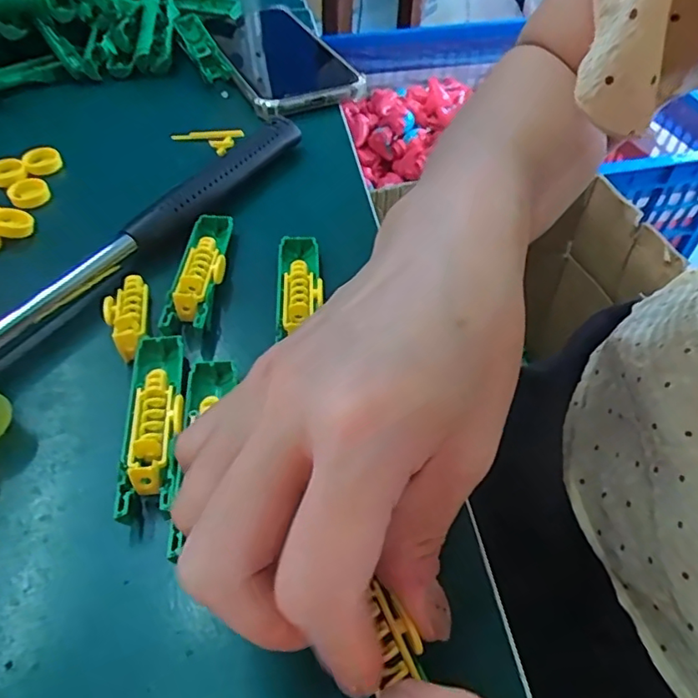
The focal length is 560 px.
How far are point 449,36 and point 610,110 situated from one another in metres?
1.18

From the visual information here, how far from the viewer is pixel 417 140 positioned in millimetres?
1030

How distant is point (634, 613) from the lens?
0.29 metres

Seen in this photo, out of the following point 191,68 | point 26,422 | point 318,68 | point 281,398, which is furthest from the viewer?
point 318,68

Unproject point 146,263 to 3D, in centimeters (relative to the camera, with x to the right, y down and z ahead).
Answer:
(-9.5, -4.0, 26.2)

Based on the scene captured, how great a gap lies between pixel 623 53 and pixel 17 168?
11.96 inches

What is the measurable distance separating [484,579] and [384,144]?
981 millimetres

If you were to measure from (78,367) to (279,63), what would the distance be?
50.6 cm

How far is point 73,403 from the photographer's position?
0.22 meters

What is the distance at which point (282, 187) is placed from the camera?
1.044ft

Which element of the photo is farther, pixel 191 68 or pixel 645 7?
pixel 191 68

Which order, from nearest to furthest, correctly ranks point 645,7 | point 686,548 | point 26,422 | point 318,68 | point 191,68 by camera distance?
point 645,7, point 26,422, point 686,548, point 191,68, point 318,68

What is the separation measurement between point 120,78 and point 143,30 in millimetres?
50

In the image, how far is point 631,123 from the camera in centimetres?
22.4

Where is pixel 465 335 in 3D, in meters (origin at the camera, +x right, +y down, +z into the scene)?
(0.030, -0.003, 0.141)

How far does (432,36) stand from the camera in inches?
48.29

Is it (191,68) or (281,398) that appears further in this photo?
(191,68)

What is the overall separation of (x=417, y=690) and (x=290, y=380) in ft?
0.26

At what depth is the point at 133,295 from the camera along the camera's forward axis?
0.25m

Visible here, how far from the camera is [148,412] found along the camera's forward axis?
20.1 cm

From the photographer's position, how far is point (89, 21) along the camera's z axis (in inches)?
15.94

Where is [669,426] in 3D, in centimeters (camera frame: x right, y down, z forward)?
(16.0, 3.9, 27.9)

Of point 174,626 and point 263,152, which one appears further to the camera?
point 263,152
